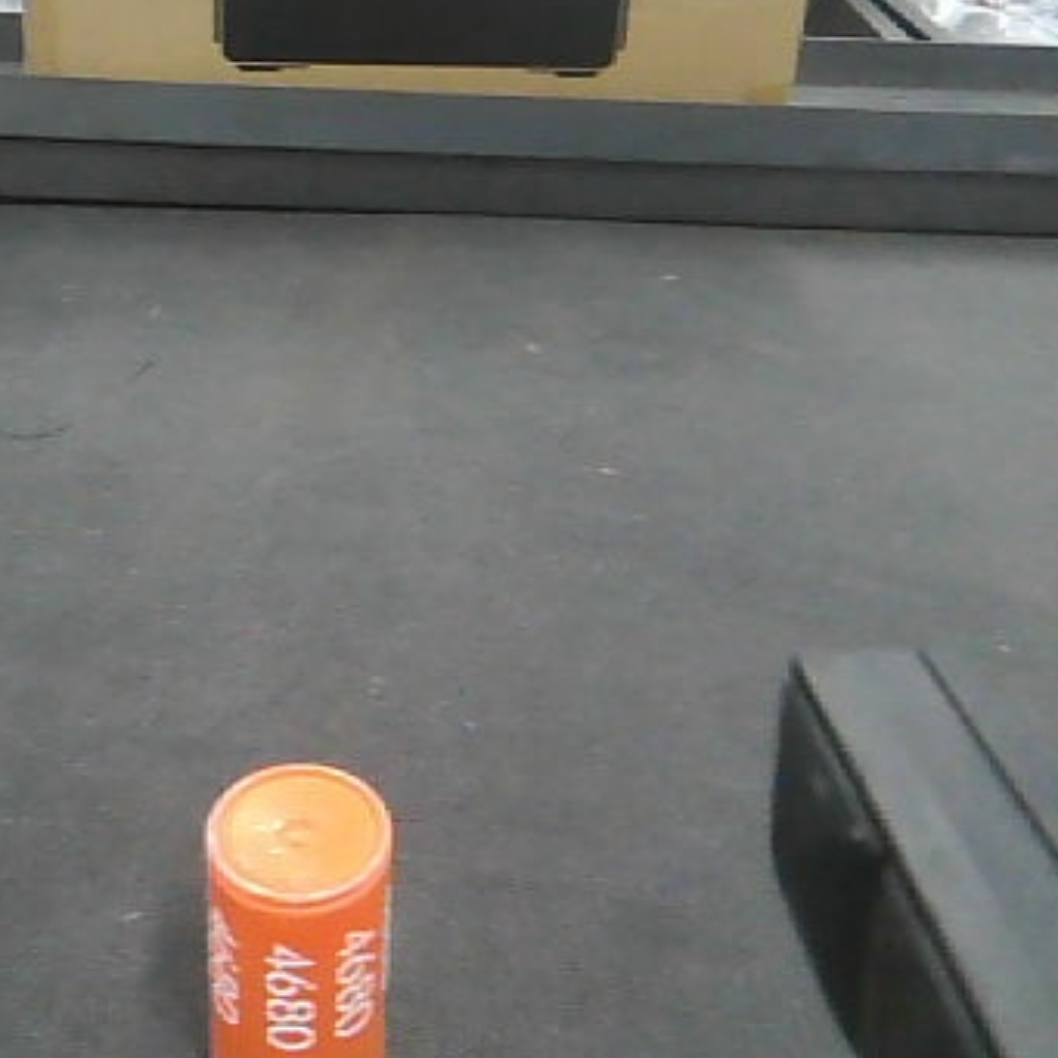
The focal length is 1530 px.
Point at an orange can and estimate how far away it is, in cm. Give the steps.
Position in the image: (302, 836)
Edges: (209, 943), (386, 943)
Size in the image = 386 − 209 = 177 px
Real size ≈ 4.2 cm
Distance from the camera = focal length × real size ÷ size in the image = 1530 × 4.2 ÷ 177 = 36.3 cm
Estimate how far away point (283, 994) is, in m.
0.365
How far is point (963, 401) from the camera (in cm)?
74.1
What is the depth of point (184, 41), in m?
0.886
